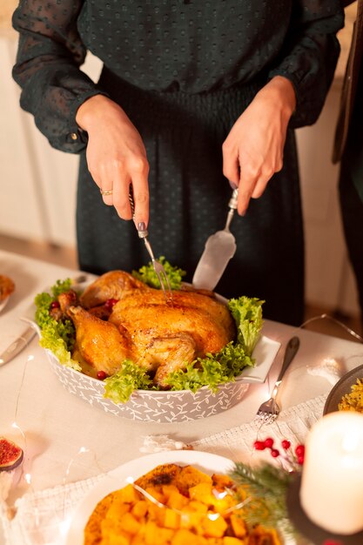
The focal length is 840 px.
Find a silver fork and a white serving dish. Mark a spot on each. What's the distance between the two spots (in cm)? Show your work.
Silver fork: pixel (149, 249), depth ≈ 108.6 cm
White serving dish: pixel (168, 399), depth ≈ 101.9 cm
Difference across the image ≈ 18.4 cm
Depth difference = 108.6 - 101.9 = 6.7 cm
Straight-line distance = sqrt(difference across the image^2 + depth difference^2) = sqrt(18.4^2 + 6.7^2) = 19.6 cm
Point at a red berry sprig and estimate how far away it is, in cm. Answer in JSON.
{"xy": [285, 448], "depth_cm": 102.3}
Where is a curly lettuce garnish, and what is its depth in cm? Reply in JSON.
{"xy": [55, 327], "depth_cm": 109.5}
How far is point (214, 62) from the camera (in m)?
1.21
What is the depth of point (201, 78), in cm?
123.7
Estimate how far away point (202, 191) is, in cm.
136.6
